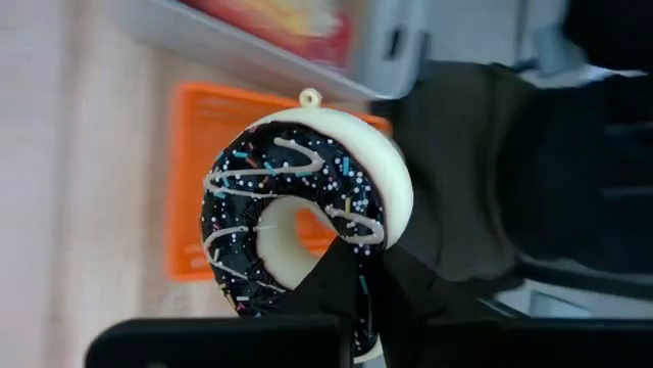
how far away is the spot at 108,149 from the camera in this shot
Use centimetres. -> Depth: 21.1 cm.
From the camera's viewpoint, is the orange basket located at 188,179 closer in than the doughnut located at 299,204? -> no
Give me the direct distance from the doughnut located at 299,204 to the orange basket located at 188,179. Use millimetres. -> Best guess: 115 mm.
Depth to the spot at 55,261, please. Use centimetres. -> Depth: 19.9 cm.
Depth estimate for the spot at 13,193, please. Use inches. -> The camera is 7.4 in from the spot at 13,193.
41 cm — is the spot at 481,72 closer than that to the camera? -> no
